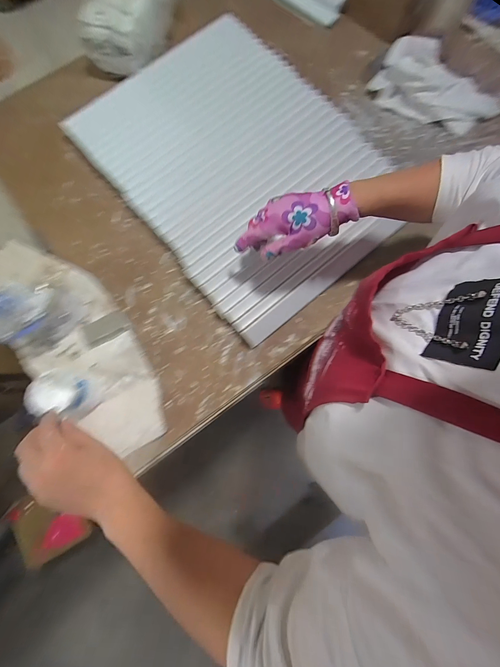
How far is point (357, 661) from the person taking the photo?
167mm

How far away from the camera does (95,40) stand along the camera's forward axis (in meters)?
0.531

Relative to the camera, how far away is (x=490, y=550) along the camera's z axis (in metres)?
0.130

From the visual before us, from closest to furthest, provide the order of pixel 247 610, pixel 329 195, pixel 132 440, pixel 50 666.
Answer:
pixel 247 610 → pixel 329 195 → pixel 132 440 → pixel 50 666

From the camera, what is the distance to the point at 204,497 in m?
1.297

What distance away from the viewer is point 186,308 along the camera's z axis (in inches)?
20.22

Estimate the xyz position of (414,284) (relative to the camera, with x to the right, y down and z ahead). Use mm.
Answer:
(162, -49, 259)

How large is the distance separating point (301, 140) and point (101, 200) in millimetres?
421

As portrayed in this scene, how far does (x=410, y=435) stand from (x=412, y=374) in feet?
0.156

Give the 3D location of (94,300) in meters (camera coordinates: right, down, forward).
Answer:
(-0.290, -0.064, 0.519)

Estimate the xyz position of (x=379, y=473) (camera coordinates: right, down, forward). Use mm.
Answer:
(95, 101, 197)

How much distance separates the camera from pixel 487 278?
0.201 meters

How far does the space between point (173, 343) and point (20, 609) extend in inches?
68.57

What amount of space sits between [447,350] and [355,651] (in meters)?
0.205

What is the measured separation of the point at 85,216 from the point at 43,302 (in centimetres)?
22.3

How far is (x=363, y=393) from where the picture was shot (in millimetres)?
234

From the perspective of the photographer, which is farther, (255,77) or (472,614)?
(255,77)

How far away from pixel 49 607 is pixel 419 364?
2.007 meters

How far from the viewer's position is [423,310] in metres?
0.239

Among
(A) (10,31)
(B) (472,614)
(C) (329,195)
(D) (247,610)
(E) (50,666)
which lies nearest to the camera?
(B) (472,614)

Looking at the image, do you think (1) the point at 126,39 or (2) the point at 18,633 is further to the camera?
(2) the point at 18,633

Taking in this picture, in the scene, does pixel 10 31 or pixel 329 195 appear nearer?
pixel 329 195

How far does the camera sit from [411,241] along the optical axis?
49.4 cm
